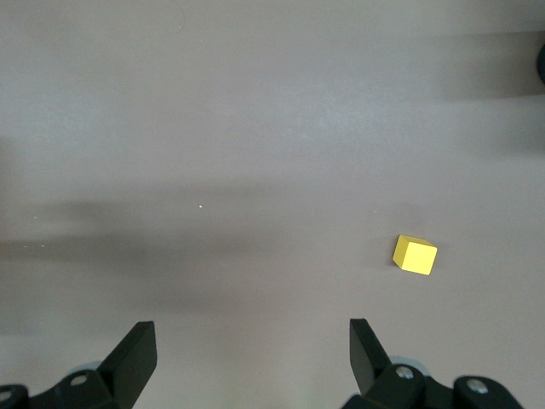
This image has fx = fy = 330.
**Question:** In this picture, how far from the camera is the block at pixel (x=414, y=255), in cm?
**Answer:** 55cm

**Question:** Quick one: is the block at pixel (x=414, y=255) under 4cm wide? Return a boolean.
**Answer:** false

